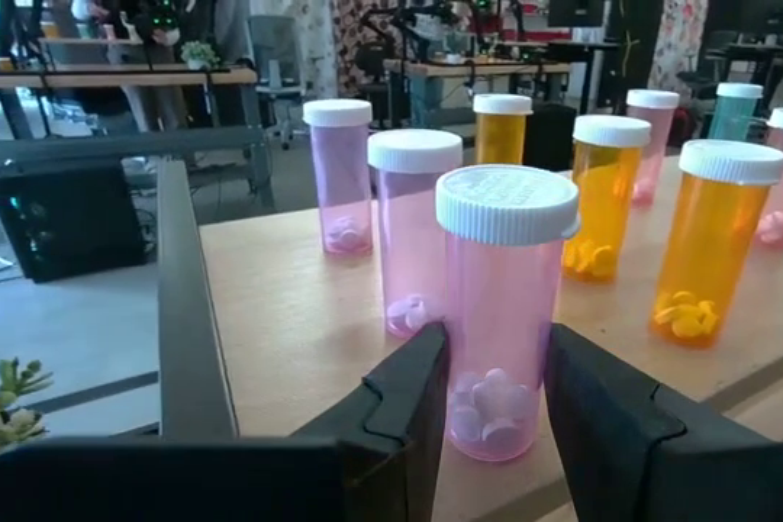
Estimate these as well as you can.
Pick the pink medicine bottle at pixel (x=338, y=118) as your reference: is the white cap at pixel (x=506, y=205) to the left or to the right in the frame? Answer in JSON. Answer: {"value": "right"}
With the white cap at pixel (x=506, y=205) as the destination, does the pink medicine bottle at pixel (x=338, y=118) travel closer to the camera or farther from the camera? Answer in JSON. Answer: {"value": "closer"}
Would the gripper, opening to 10 mm, be too small for the white cap at pixel (x=506, y=205)? Answer in JSON. Answer: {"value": true}
The direction from the white cap at pixel (x=506, y=205) to the pink medicine bottle at pixel (x=338, y=118) in the image: down or up? Answer in JSON. Answer: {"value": "up"}
